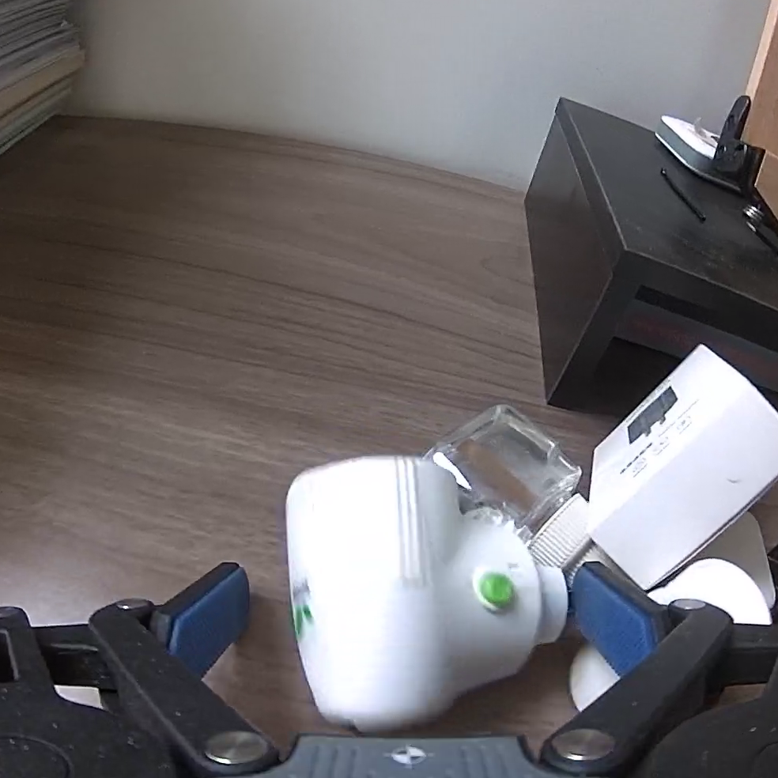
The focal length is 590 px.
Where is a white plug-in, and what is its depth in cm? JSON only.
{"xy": [408, 601], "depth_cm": 11.4}
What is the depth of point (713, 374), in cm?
13.5
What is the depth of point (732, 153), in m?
0.206
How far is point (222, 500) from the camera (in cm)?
17.4
